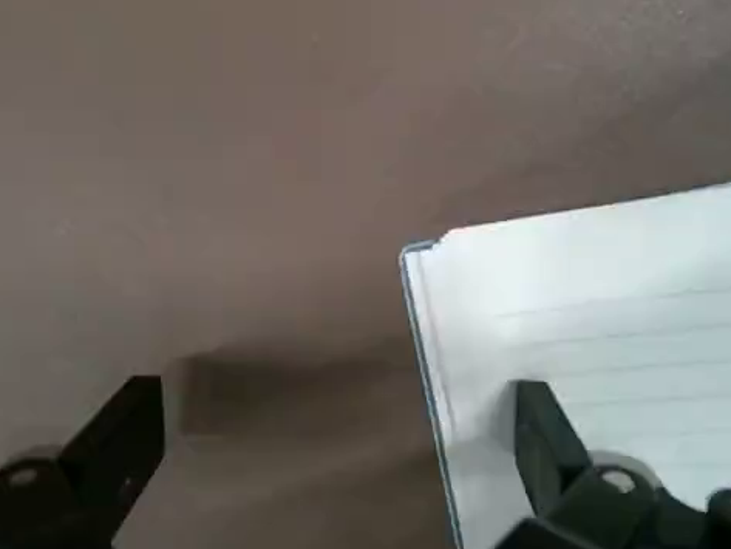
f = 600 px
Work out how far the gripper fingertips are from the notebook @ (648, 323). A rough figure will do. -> 8cm
